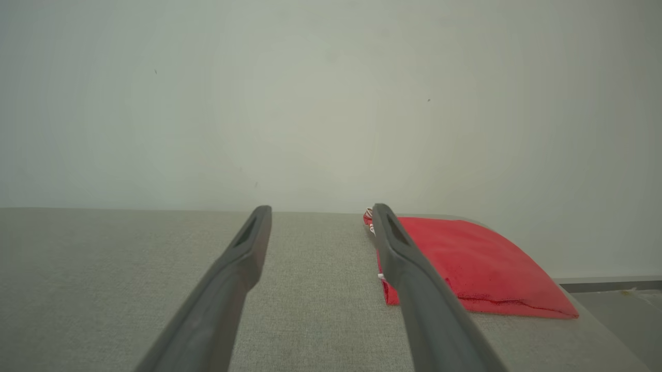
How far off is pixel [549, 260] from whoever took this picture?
69.6 centimeters.

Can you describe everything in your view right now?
I see a flat grey tabletop with a folded red cloth item lying towards the right side. A plain pale wall is behind it, and my two dark gripper fingers reach in from the bottom. The rest of the tabletop is empty.

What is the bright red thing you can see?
A folded piece of red fabric

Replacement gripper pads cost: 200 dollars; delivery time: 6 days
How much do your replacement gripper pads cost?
The replacement gripper pads cost 200 dollars.

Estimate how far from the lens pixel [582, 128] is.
56.5 centimeters.

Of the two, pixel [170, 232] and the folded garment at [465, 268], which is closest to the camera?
The folded garment at [465, 268].

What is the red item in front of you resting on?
The red item is resting on the flat grey tabletop.

